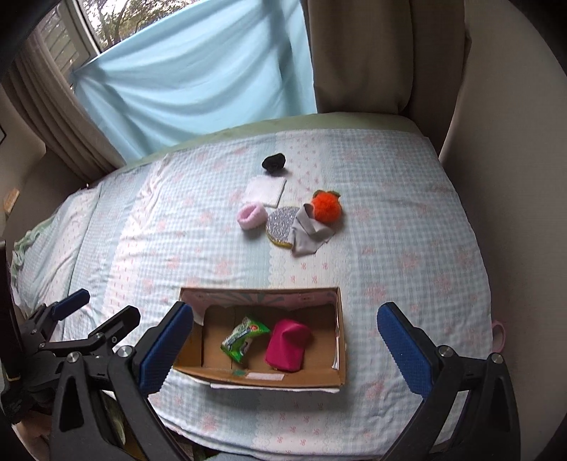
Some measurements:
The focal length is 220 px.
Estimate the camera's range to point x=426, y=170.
About 0.527m.

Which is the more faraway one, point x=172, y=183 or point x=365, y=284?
It's point x=172, y=183.

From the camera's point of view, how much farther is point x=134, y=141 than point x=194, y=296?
Close to 0.584m.

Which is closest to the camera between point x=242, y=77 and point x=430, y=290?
Point x=430, y=290, by the look of it.

